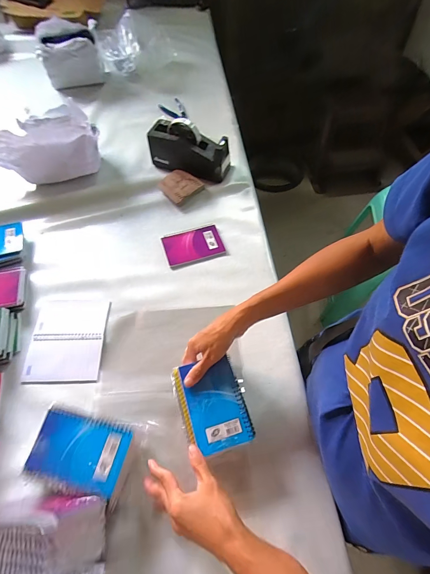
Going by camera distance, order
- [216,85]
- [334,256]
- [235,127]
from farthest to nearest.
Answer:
[216,85] > [235,127] > [334,256]

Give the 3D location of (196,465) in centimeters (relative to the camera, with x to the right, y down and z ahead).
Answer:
(-2.3, 22.7, 38.3)

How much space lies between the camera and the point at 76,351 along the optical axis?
55.4cm

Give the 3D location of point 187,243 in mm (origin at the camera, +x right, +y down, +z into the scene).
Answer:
(-61, -99, 682)

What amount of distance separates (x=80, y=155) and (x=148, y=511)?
0.769 m

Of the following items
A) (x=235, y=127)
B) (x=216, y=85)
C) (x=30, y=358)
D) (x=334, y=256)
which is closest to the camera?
(x=334, y=256)

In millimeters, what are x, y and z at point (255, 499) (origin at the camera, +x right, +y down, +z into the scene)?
(58, 304, 432)

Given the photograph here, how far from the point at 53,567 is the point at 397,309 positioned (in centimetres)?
41.4

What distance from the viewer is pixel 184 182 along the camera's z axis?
75.7cm

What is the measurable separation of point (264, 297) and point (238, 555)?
0.953ft

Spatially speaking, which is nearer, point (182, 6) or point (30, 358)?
point (30, 358)

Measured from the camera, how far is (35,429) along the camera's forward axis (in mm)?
493

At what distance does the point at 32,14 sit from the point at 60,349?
1449mm

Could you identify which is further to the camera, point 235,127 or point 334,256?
point 235,127

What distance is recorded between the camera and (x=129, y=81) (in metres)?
1.027

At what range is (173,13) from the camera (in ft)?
4.556

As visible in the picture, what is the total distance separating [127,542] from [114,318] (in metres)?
0.347

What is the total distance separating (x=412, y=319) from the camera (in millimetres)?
224

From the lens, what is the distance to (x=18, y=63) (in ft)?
3.454

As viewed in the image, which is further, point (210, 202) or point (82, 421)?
point (210, 202)

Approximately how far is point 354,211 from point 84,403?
2.103 m

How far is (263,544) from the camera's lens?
0.313m

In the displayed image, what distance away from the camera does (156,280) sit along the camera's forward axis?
0.640 metres
